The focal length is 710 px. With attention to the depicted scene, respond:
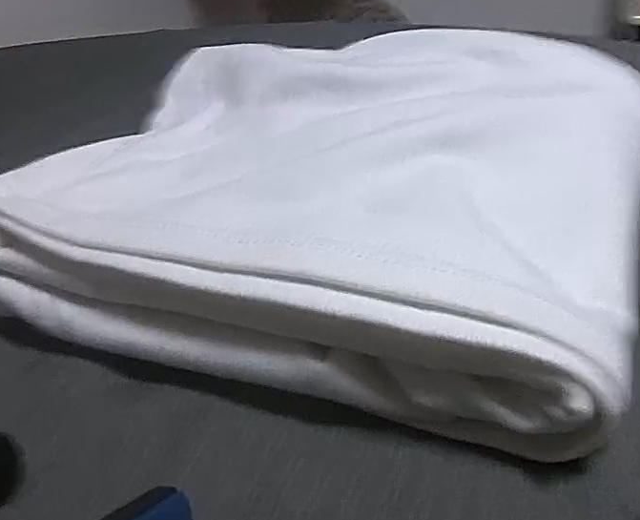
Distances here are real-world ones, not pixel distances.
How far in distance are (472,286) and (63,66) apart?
0.603 meters

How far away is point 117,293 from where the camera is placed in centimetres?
19.1

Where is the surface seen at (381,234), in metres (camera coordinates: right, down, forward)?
(0.014, -0.006, 0.168)

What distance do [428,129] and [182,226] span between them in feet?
0.251

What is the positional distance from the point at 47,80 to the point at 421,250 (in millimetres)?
543

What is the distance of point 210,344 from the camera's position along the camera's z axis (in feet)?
0.613

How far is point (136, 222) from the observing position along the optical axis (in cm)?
19.0

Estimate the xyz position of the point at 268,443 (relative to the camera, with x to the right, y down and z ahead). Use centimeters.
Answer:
(-1.4, 4.6, 17.6)

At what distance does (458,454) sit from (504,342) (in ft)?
0.127

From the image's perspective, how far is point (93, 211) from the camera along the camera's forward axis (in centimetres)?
20.2

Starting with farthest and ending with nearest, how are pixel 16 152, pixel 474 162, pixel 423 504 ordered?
pixel 16 152, pixel 474 162, pixel 423 504

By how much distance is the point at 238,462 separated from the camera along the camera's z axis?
0.171 metres

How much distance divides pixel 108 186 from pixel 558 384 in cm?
13.9

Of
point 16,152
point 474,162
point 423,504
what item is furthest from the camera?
point 16,152

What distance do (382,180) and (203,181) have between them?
0.052 m

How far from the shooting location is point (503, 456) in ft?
0.532

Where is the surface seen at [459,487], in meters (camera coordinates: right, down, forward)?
(0.031, 0.052, 0.155)

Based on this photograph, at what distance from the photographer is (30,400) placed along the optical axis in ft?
0.656

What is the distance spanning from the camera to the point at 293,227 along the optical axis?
0.175 m

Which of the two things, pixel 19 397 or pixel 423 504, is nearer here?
pixel 423 504

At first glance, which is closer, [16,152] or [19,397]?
[19,397]

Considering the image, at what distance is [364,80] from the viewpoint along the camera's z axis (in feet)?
0.804
